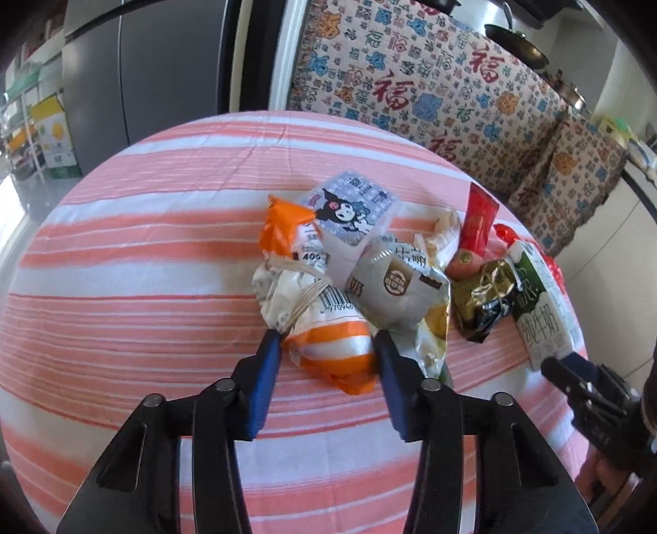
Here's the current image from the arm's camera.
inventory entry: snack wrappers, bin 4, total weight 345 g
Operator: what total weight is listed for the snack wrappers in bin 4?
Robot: 345 g
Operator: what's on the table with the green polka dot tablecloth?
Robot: the tablecloth is actually pink and white striped, and it has a pile of snack packets and wrappers on it.
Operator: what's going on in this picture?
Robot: a pile of snack packets and wrappers sits on a round table with a striped cloth, with black gripper jaws reaching in from the bottom and a kitchen area behind.
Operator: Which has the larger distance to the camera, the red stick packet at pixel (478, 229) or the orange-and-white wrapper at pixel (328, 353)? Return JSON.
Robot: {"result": "red stick packet"}
